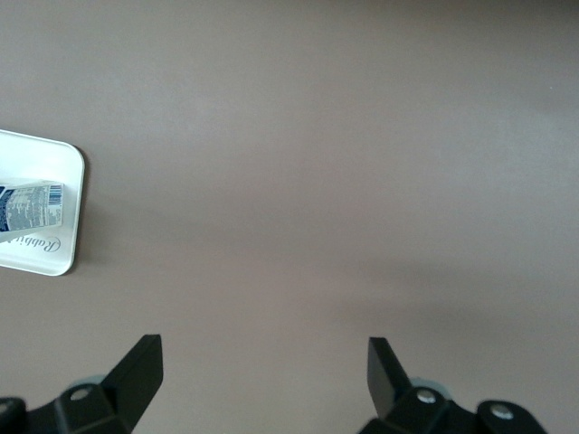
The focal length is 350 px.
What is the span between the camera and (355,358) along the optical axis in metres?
0.594

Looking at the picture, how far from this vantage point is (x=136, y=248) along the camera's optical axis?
22.65 inches

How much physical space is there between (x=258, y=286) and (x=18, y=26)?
0.544 m

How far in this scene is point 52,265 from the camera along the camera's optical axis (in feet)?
1.888

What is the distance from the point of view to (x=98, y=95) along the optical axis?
1.778ft

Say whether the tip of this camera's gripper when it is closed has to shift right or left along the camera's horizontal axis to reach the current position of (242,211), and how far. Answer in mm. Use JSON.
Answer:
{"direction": "left", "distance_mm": 69}

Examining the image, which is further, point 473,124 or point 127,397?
point 473,124

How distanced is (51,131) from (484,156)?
2.247 feet

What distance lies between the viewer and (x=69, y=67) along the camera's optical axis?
537 millimetres

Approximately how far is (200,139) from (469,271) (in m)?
0.482

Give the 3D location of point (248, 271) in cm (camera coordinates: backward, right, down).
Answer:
(-57.7, -7.1, 8.8)

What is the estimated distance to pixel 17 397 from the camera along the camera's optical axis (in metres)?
0.617

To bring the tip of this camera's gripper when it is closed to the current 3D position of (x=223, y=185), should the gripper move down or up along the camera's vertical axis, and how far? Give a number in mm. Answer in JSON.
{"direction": "up", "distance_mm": 112}

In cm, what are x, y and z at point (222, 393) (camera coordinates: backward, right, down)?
(-60.9, -12.2, 30.7)

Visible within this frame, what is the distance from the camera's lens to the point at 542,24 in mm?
515

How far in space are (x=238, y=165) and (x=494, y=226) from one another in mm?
421

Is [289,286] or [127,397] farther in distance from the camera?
[289,286]

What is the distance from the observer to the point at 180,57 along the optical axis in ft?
1.745

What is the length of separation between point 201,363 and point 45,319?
27.8 cm

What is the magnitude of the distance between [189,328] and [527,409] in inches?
23.58

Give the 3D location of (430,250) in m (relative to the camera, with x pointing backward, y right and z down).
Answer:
(-0.565, 0.224, 0.051)

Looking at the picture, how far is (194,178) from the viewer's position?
55.7 cm

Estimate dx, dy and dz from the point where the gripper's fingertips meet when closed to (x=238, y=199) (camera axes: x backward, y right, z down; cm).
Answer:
(-39.7, -7.4, -9.0)

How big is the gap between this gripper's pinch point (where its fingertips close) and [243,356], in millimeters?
475

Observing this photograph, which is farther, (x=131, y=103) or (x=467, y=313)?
(x=467, y=313)
